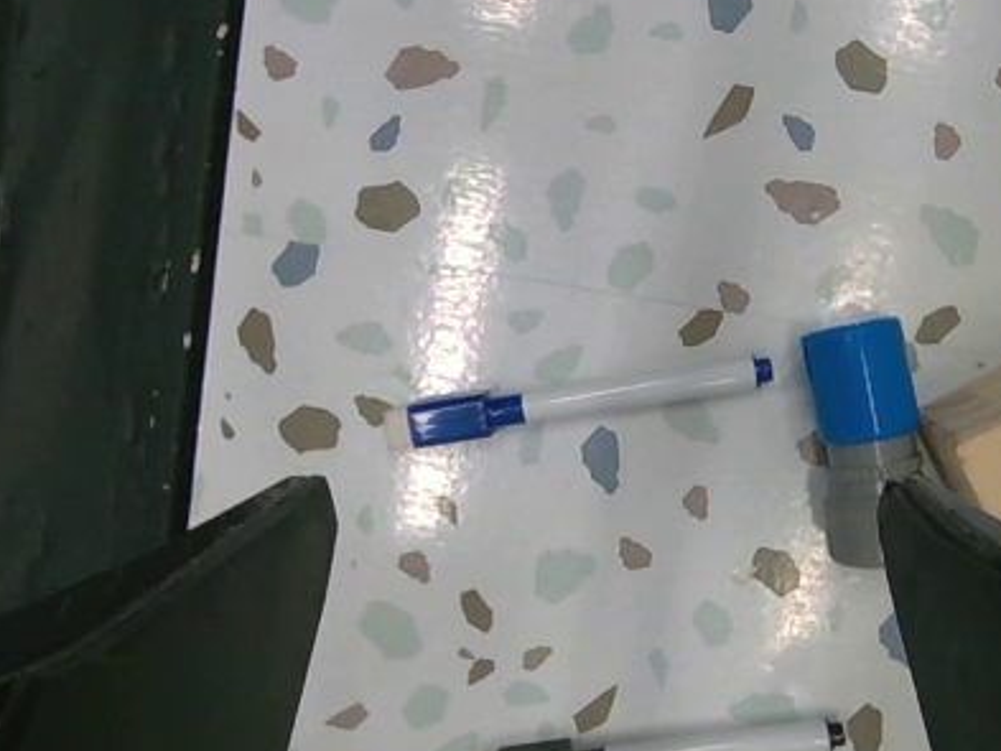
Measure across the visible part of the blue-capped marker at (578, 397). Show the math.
Actual span: about 11.5 cm
Endpoints: (386, 430), (770, 366)
Apparent span = sqrt((770 - 386)^2 + (430 - 366)^2) = 389 px
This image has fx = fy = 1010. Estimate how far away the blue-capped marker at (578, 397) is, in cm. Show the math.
Depth = focal length * actual span / apparent span = 1010 * 11.5 / 389 = 29.9 cm
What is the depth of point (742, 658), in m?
0.300
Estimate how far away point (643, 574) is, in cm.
30.0
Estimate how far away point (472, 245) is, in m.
0.292
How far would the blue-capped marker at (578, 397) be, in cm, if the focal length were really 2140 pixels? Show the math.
Depth = focal length * actual span / apparent span = 2140 * 11.5 / 389 = 63.3 cm
